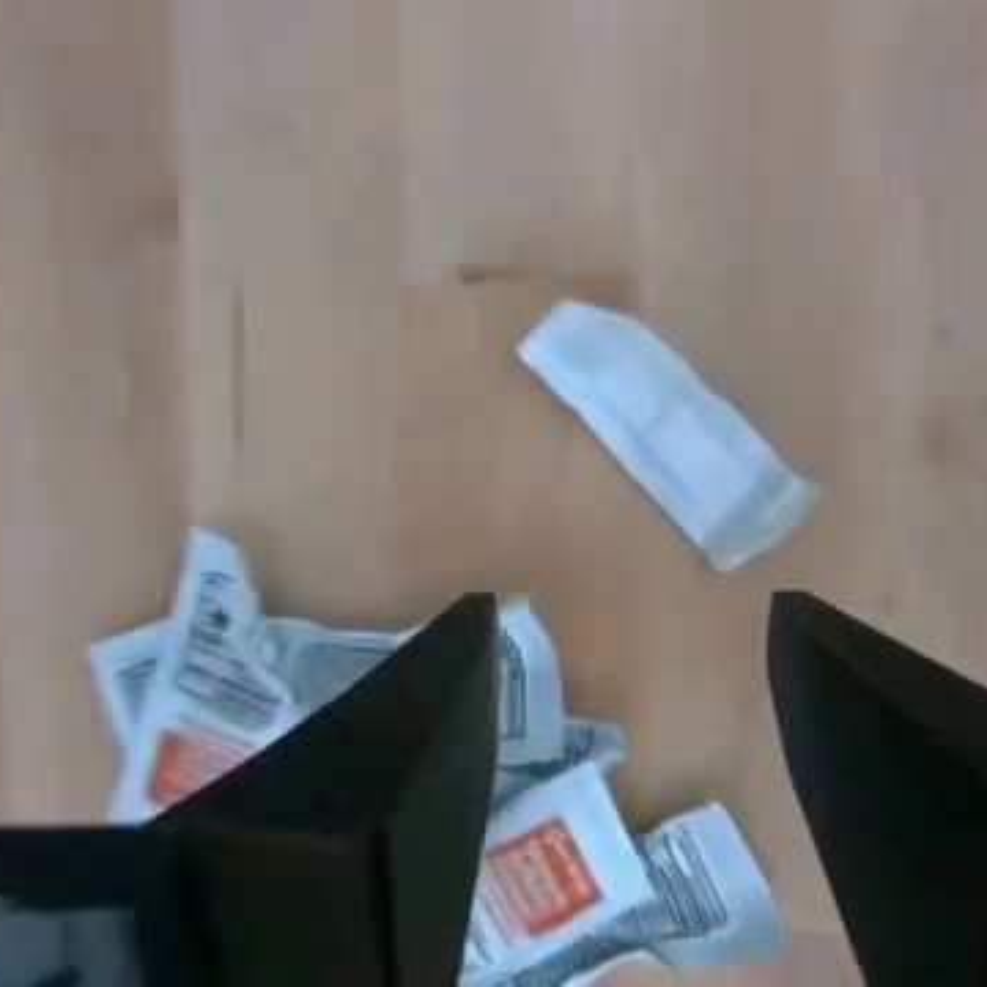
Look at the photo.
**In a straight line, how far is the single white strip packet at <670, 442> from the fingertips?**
6.1 centimeters.

